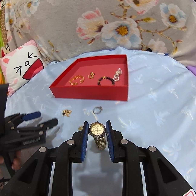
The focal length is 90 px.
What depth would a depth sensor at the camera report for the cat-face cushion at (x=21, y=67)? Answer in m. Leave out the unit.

0.452

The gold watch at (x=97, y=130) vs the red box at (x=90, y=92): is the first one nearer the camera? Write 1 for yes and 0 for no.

1

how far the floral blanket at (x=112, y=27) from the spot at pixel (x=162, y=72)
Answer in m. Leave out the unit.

0.344

